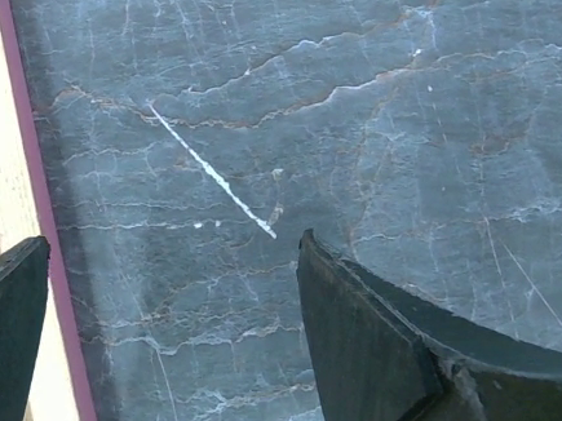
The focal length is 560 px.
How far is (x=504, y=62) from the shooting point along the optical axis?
221mm

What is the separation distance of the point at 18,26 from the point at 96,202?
7.7cm

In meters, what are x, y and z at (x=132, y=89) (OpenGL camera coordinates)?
(-0.056, 0.046, -0.204)

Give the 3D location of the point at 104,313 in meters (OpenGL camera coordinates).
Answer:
(-0.064, -0.037, -0.195)

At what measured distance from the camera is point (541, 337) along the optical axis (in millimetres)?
212

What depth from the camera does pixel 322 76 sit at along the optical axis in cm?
21.2

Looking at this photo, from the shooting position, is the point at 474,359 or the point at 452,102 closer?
the point at 474,359

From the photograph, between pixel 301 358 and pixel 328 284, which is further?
pixel 301 358

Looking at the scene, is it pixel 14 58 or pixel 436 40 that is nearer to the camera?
pixel 14 58

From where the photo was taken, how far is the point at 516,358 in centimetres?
7.6

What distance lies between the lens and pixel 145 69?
0.673 feet

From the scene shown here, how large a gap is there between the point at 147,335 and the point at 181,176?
0.192 ft

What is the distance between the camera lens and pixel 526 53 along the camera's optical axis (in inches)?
8.74

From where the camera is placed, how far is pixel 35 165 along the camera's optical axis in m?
0.193

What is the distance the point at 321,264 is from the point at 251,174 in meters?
0.084

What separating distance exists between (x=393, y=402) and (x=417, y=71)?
0.154 m

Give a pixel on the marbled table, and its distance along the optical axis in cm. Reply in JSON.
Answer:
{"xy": [434, 67], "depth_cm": 21.8}

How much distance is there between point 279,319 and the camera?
0.663ft
